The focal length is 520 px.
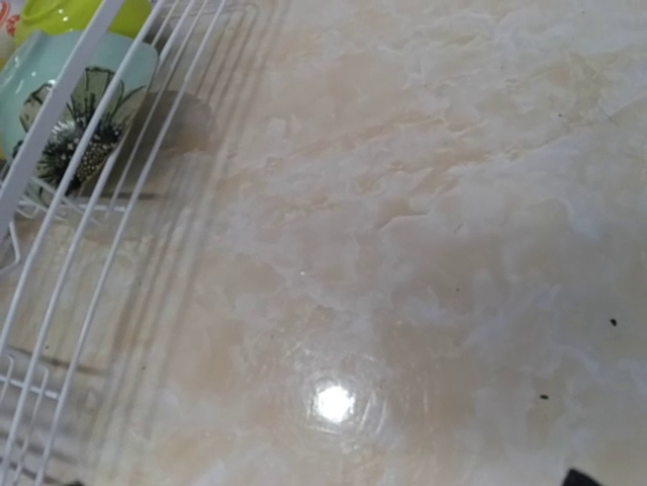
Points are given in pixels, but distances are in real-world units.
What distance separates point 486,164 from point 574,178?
0.153ft

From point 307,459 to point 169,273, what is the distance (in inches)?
5.12

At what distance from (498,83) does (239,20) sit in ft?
0.664

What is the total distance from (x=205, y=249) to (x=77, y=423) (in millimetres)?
121

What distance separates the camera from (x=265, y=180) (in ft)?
0.977

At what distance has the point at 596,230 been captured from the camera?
0.233 m

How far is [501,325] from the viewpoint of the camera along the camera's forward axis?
227 millimetres

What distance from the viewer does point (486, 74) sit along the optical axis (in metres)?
0.291

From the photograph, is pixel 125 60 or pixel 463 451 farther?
pixel 125 60

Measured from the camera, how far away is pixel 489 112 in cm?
27.8

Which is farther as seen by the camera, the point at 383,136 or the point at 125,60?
the point at 383,136

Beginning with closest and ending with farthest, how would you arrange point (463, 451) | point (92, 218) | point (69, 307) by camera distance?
1. point (463, 451)
2. point (69, 307)
3. point (92, 218)

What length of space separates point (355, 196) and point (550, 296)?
113 millimetres

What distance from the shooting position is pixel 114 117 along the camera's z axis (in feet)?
0.842

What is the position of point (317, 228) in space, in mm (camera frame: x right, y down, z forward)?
(0, -8, 275)

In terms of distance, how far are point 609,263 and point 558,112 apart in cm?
9.2

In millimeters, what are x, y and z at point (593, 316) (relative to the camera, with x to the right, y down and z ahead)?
(125, 33, 217)

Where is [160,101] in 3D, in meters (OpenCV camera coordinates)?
(-0.113, -0.101, 0.353)

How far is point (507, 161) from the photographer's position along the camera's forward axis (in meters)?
0.262

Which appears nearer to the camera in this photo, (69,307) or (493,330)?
(493,330)

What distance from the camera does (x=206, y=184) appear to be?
1.011 ft

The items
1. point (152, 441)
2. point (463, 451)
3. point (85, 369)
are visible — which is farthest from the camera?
point (85, 369)

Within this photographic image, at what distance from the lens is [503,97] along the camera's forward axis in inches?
11.03
